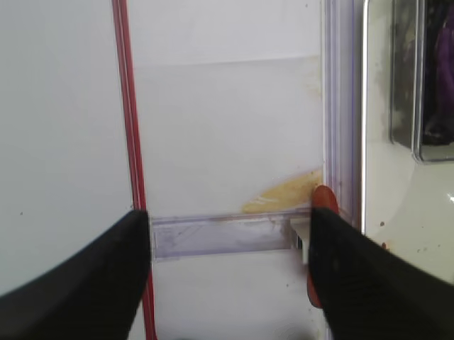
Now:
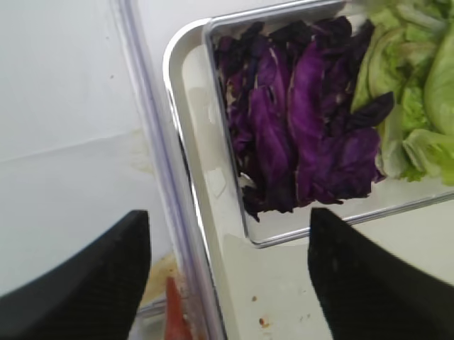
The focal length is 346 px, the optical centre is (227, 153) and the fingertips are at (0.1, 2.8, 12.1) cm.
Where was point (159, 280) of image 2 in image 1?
[306, 190]
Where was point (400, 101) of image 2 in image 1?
out of view
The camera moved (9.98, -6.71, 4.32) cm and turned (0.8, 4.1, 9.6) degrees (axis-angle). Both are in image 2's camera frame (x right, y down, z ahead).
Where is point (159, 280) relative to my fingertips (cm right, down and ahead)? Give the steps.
Same point in image 1: (306, 190)
Lens distortion: small
Corrected for the turn = (306, 190) rotated by (-0.8, -4.1, -9.6) degrees = (286, 183)
Parallax in x = 286 - 159 = 127 px
Pixels from centre = 286 - 227 = 59 px
Depth = (focal length * move right - pixels from centre * move ahead) / parallax = (346 * 9.98 - 59 * 4.32) / 127 = (3453.08 - 254.88) / 127 = 3198.2 / 127 = 25.2 cm
Right of the camera: about -4.9 cm
Down from the camera: about 9.1 cm
From the fingertips = (right, down, depth) - fingertips = (-4.9, 9.1, 25.2) - (0.1, 2.8, 12.1) = (-5.0, 6.3, 13.1) cm
Is that point where the fingertips would close? no
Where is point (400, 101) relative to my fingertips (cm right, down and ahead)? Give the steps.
Same point in image 1: out of view, so can't triangulate
Depth: about 23.7 cm
Right of the camera: about 11.7 cm
Down from the camera: about -3.5 cm
From the fingertips = (right, down, depth) - fingertips = (11.7, -3.5, 23.7) - (0.1, 2.8, 12.1) = (11.6, -6.3, 11.6) cm
Is that point where the fingertips would close? no
